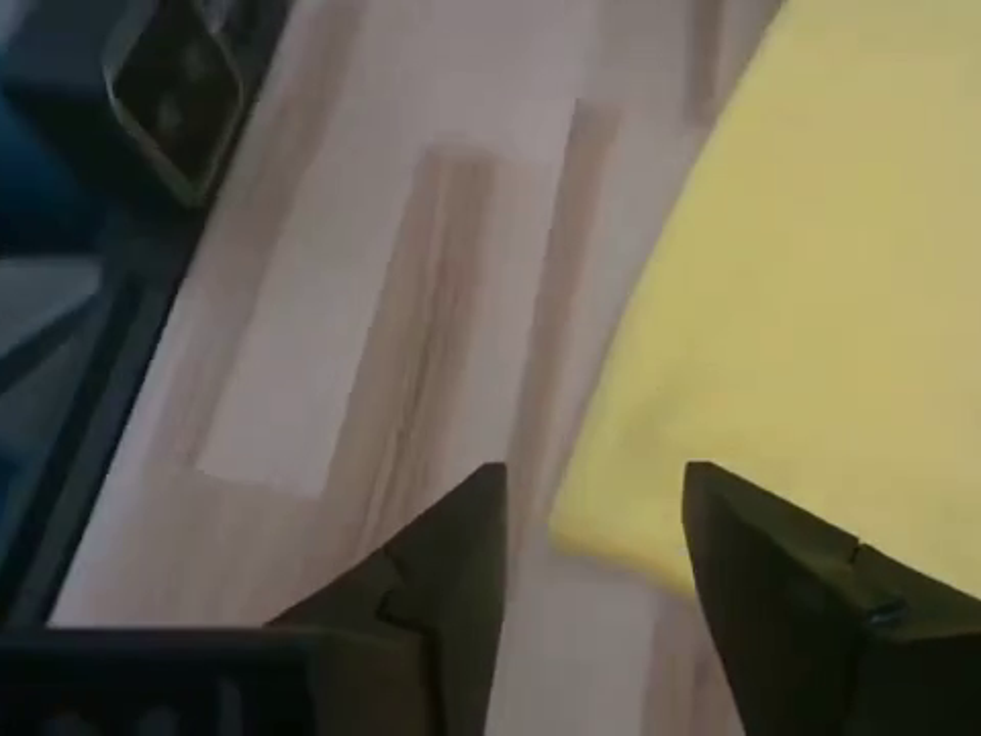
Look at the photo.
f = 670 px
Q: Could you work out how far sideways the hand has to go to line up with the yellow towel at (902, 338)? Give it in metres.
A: 0.093 metres right
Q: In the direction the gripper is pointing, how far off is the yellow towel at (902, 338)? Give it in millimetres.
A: 81 millimetres
